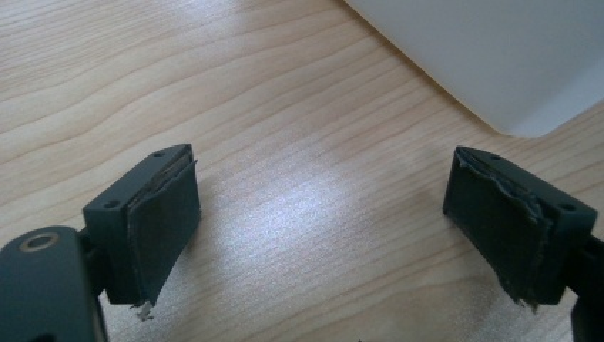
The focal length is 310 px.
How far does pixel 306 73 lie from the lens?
16.0cm

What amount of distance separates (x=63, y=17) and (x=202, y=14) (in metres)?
0.079

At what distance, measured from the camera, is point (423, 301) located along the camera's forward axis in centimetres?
11.6

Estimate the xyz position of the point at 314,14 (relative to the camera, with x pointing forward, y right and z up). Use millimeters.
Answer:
(177, 8, 89)

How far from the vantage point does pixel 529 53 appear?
11.1 cm

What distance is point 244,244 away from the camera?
0.407ft

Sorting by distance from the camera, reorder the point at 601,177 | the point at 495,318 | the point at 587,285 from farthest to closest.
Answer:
the point at 601,177 → the point at 495,318 → the point at 587,285

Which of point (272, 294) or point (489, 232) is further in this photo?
point (272, 294)

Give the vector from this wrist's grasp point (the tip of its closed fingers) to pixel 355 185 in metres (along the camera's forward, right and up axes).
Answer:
(0.023, 0.013, 0.000)

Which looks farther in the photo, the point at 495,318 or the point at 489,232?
the point at 495,318

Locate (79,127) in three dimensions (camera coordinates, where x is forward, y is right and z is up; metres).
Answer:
(0.145, -0.105, 0.020)

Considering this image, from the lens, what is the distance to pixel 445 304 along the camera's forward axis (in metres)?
0.116

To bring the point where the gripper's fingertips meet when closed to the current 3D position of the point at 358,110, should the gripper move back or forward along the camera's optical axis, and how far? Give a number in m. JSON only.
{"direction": "forward", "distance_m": 0.039}

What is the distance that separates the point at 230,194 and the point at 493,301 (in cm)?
11.3

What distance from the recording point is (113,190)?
71mm

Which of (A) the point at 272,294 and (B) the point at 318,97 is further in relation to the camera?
(B) the point at 318,97

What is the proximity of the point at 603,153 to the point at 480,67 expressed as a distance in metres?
0.075

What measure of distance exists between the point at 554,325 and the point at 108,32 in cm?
24.1

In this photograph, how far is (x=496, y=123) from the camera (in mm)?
138

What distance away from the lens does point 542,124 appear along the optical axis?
0.127 metres

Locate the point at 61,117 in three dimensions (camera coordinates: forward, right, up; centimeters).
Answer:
(14.8, -11.5, 2.6)

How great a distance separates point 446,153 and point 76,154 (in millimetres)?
170

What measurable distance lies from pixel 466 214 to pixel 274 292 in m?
0.073

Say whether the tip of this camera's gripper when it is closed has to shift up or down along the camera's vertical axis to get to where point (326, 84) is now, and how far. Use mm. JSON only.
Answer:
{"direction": "up", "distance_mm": 50}

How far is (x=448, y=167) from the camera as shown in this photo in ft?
0.458

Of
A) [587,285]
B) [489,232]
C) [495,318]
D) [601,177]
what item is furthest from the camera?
[601,177]

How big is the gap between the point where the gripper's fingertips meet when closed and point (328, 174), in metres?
0.025
